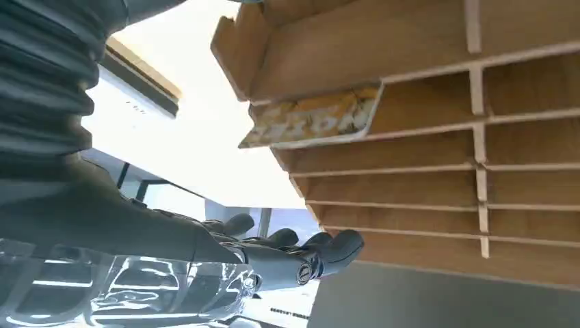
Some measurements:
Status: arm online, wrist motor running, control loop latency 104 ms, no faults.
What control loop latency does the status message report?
104 ms
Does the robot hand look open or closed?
Open, with fingers extended
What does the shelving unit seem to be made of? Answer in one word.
Wood
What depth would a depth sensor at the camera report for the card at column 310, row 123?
11.0 cm
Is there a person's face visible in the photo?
No, there is no face in view.
